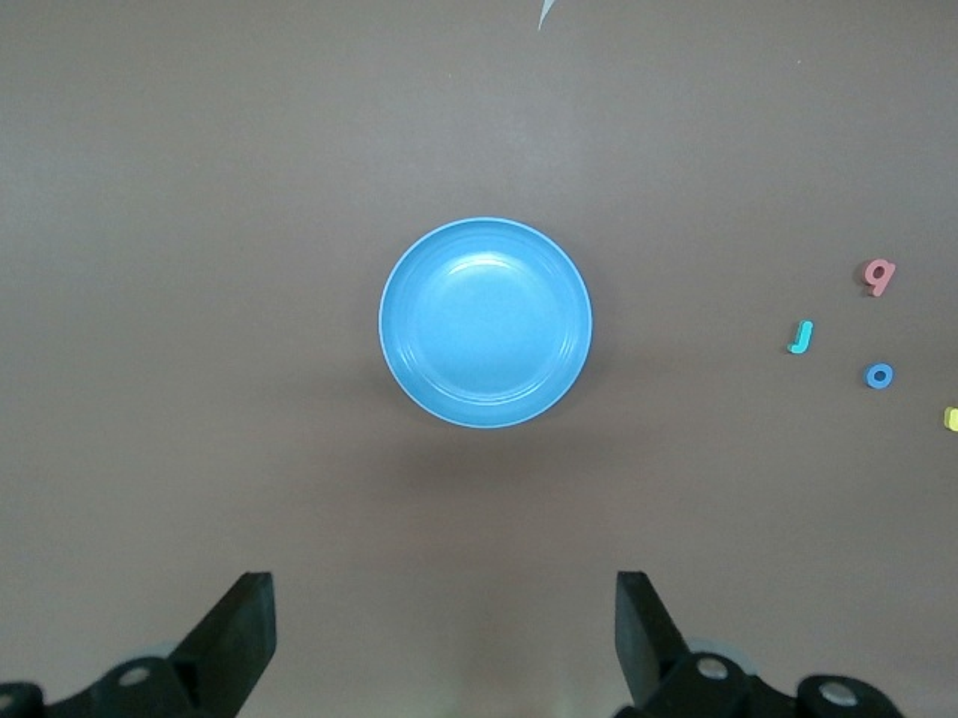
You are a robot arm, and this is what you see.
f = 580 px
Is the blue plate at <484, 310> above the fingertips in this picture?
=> yes
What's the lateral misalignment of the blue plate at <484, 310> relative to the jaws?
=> 1.0 cm to the right
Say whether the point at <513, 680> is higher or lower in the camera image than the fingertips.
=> lower
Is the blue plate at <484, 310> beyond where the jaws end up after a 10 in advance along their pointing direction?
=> yes
